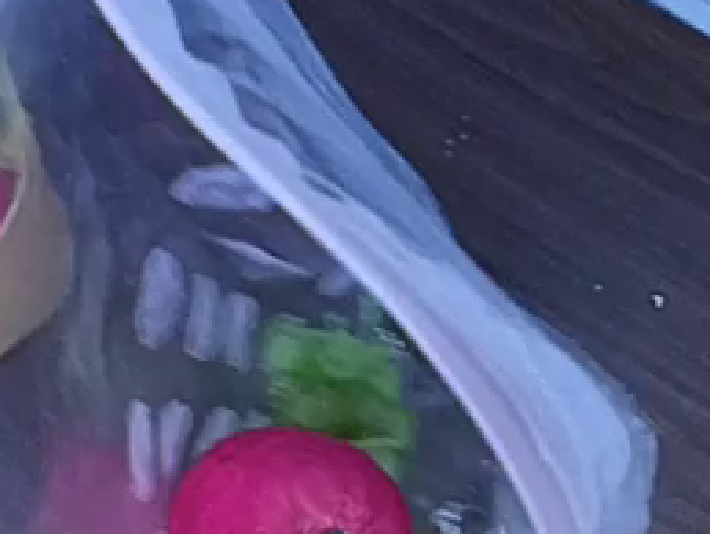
How far off is point (x=661, y=172) from whoever took this picture? No need to be exact. Tell me briefly.
489 mm.
At what distance from the camera does point (x=708, y=477) appear? No need to be exact. Tell me briefly.
That's 434 mm.
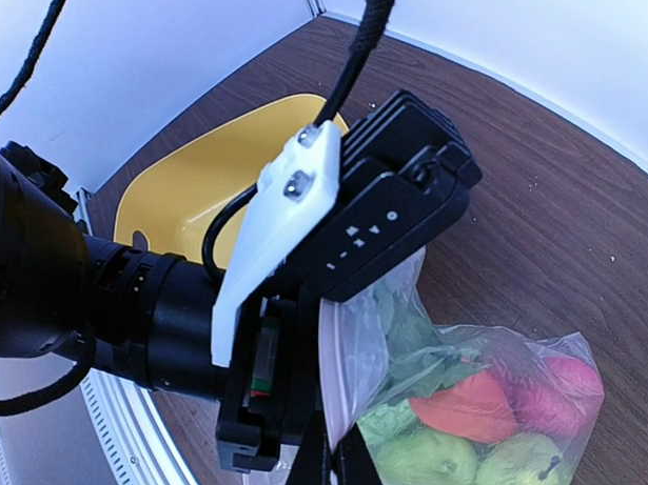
How far off is point (x=435, y=79) from whoever took this picture? No need to be exact. Tell me briefly.
528 mm.
At what distance from the camera does point (x=366, y=234) appear? No need to be exact. Tell me briefly.
That's 81 mm.
